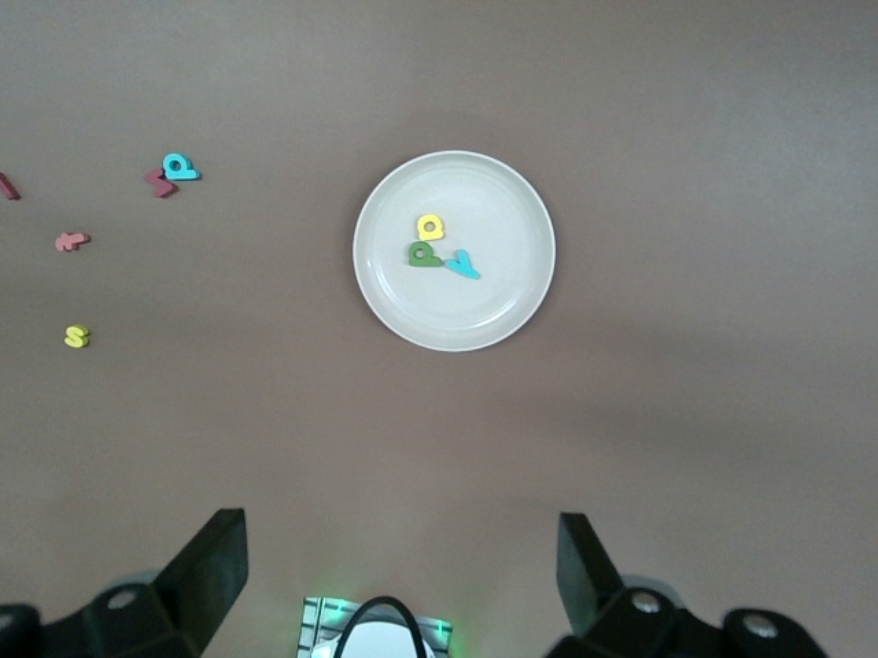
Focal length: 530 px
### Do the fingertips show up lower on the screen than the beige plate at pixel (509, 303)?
yes

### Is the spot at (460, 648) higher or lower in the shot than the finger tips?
lower

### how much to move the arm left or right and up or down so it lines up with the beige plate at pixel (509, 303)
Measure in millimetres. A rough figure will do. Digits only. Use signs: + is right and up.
[84, 43]

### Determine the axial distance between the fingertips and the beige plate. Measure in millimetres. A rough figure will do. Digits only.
393

